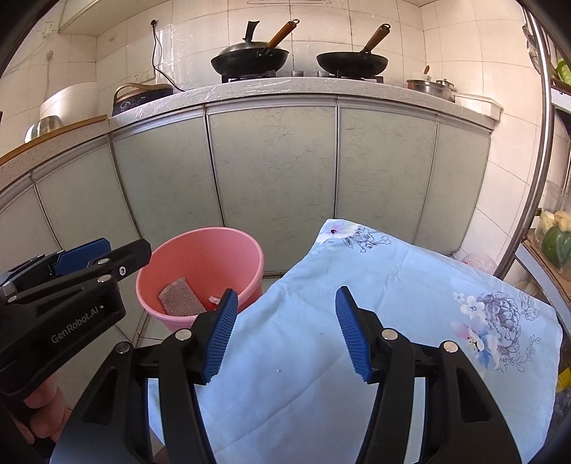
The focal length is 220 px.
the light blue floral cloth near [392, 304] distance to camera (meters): 0.265
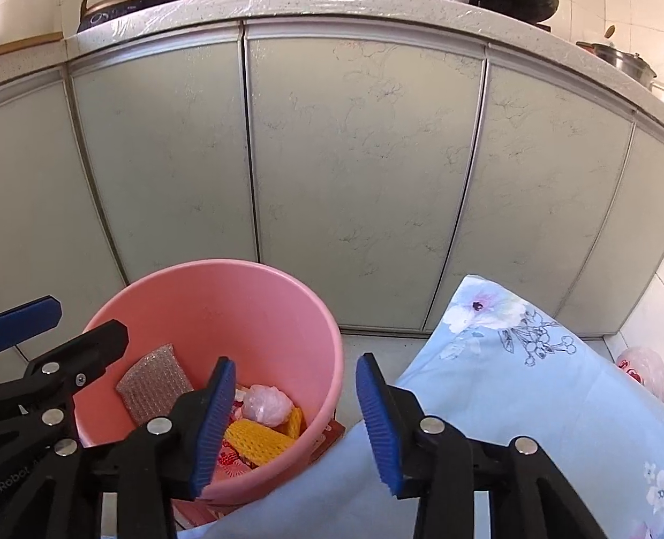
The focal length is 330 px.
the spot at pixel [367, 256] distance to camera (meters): 0.680
